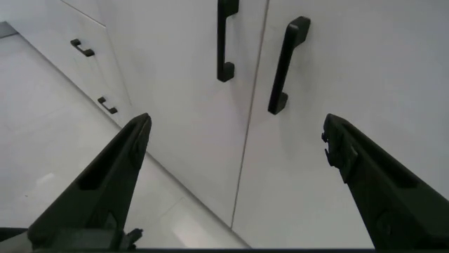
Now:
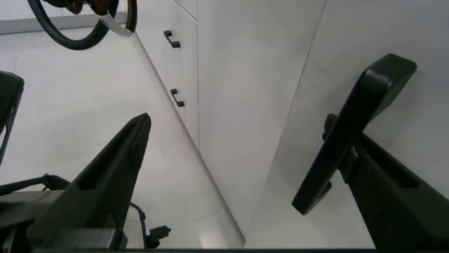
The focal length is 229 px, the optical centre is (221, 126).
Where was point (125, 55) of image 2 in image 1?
[28, 72]
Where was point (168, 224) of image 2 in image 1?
[139, 226]
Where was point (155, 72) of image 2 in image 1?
[72, 84]
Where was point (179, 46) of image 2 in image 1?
[93, 53]
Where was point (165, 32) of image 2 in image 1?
[72, 42]
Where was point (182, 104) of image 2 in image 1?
[115, 110]
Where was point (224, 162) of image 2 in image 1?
[174, 152]
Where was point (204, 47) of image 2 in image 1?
[121, 51]
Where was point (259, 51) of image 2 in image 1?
[174, 49]
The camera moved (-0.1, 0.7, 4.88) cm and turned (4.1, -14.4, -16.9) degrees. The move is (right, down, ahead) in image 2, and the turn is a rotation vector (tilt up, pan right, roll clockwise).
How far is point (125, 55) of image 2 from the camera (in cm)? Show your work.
In image 1: (28, 72)
Lens distortion: small
Without the rotation = (28, 72) rotated by (-4.1, 14.4, 16.9) degrees = (129, 58)
Shift in x = 129 − 125 = 4 px, too small to triangulate
Depth ≈ 142.3 cm
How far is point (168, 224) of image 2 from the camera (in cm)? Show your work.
In image 1: (139, 226)
Lens distortion: small
Without the rotation = (139, 226) rotated by (-4.1, 14.4, 16.9) degrees = (171, 219)
Shift in y = 219 − 224 = -5 px, too small to triangulate
Depth ≈ 68.1 cm
